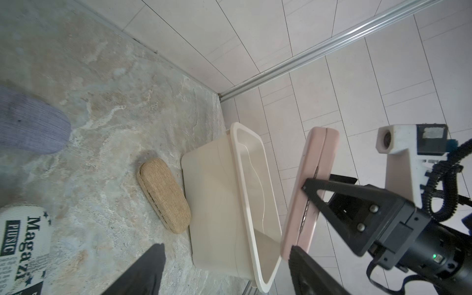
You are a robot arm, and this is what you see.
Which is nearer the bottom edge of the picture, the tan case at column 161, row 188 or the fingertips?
the fingertips
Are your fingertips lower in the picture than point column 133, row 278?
no
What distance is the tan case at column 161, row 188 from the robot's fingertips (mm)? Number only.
263
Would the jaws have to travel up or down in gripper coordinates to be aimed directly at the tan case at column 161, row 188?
down
